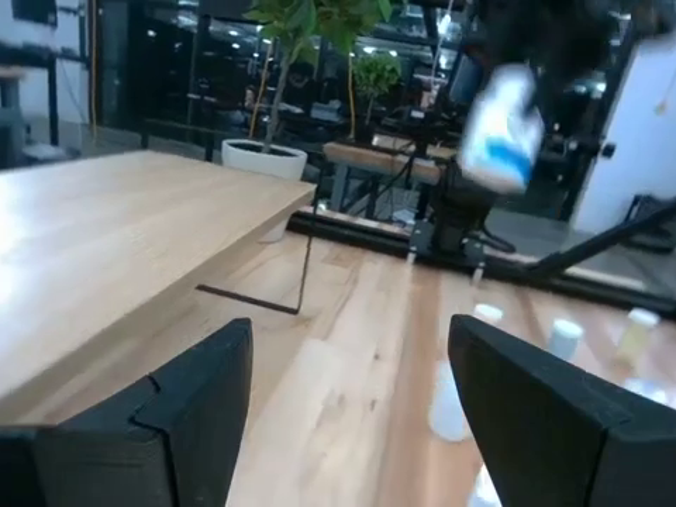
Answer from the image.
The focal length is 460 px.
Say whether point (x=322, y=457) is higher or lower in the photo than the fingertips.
Point (x=322, y=457) is lower in the photo.
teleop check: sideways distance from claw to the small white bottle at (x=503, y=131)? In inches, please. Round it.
The arm's lateral step to align the jaws with the small white bottle at (x=503, y=131) is 6 inches right.
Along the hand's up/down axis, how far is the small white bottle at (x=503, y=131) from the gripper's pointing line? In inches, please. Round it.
On the wrist cam picture, the small white bottle at (x=503, y=131) is away from where the fingers aim, vertically, by 1 inch up.
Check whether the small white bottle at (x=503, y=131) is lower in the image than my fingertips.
No.
